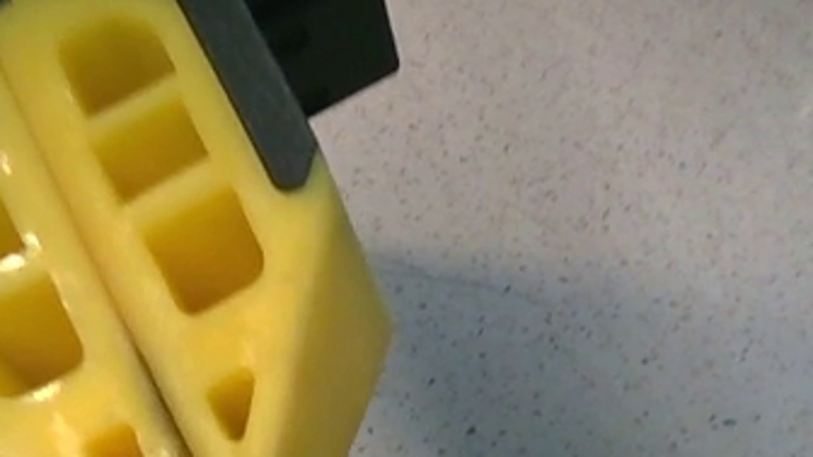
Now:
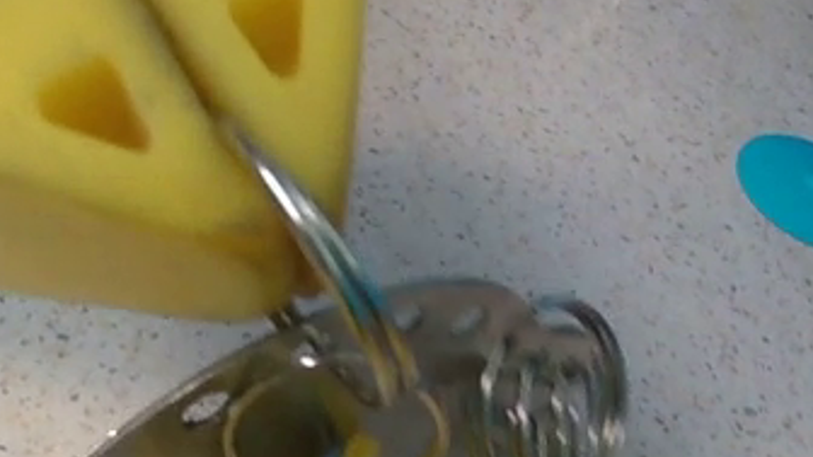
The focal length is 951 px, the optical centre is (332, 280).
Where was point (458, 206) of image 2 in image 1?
[643, 332]
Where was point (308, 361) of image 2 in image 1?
moved
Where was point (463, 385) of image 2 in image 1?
moved
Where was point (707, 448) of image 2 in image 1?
out of view
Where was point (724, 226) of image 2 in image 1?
out of view
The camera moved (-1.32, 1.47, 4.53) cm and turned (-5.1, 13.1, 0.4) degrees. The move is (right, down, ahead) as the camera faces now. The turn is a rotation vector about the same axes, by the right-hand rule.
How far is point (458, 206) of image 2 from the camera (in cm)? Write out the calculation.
In image 1: (643, 332)
Lens distortion: small
Without the rotation = (643, 332) rotated by (5.1, -13.1, -0.4) degrees = (415, 245)
Parallax in x = 415 - 458 = -43 px
Pixels from centre = 415 - 332 = 83 px
Depth = (focal length * move right - pixels from centre * move ahead) / parallax = (951 * (-1.32) - 83 * 4.53) / (-43) = (-1255.32 - 375.99) / (-43) = -1631.31 / (-43) = 37.9 cm
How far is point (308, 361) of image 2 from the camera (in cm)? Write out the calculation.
In image 1: it moved, so can't triangulate
Depth by eye: about 7.7 cm
